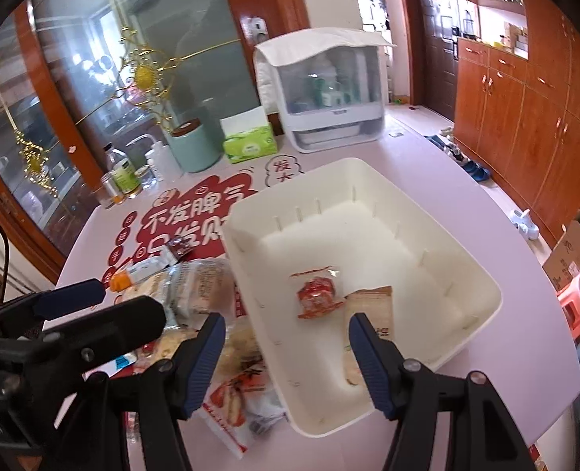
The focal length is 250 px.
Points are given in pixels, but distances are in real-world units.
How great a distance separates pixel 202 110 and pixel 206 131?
0.316 feet

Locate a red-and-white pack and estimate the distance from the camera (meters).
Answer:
(238, 401), 0.195 meters

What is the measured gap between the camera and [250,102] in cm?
63.6

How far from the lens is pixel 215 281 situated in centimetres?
31.9

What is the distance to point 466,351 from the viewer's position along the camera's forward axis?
0.706 ft

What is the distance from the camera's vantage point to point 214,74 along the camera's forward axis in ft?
1.816

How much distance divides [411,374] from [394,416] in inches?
0.63

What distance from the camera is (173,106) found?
0.588 m

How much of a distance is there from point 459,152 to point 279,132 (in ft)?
5.649

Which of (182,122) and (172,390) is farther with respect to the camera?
(182,122)

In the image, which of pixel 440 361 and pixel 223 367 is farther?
pixel 223 367

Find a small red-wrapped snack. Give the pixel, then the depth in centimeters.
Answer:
[318, 298], 27.9 centimeters

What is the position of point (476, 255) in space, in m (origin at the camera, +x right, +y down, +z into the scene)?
(0.293, 0.026, 0.299)

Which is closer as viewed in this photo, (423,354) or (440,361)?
(440,361)

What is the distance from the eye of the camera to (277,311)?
306 millimetres

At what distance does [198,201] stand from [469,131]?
6.813 ft

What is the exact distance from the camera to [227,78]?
569 millimetres

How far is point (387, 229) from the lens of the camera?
359 millimetres

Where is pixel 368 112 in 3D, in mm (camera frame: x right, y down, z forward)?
(180, -285, 491)

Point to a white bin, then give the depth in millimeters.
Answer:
(486, 298), 194 millimeters

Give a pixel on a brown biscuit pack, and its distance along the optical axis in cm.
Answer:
(372, 302), 27.8 cm
